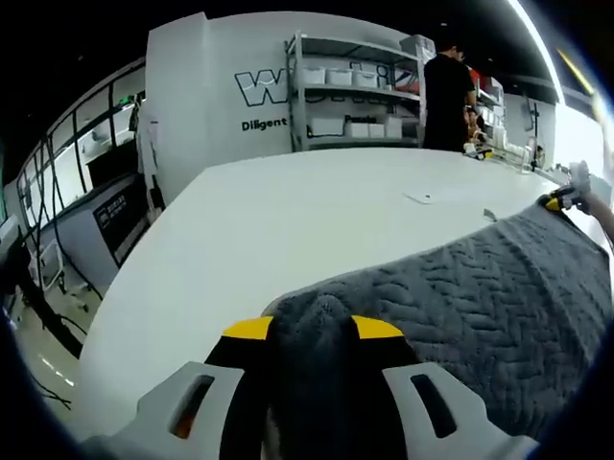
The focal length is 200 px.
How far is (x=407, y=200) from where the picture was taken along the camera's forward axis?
0.302 m

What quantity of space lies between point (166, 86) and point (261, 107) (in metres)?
1.199

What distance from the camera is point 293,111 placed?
2.094 meters

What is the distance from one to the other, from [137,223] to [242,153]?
4.717ft

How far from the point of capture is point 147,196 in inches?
64.84

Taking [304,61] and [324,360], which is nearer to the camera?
[324,360]

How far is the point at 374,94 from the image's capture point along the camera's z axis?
1.984m

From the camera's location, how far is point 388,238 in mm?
214

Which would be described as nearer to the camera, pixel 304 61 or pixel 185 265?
pixel 185 265

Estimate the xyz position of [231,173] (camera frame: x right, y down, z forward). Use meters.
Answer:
(-0.226, -0.162, 0.539)

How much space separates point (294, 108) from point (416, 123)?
1815 millimetres

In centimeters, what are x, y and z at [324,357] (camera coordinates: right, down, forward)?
(0.8, 6.9, 9.5)

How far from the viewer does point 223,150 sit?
2.045m

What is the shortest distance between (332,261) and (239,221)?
15.1 cm

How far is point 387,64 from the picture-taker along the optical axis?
6.663ft

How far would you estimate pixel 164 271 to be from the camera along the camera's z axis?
0.182m

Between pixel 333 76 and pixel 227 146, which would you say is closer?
pixel 333 76
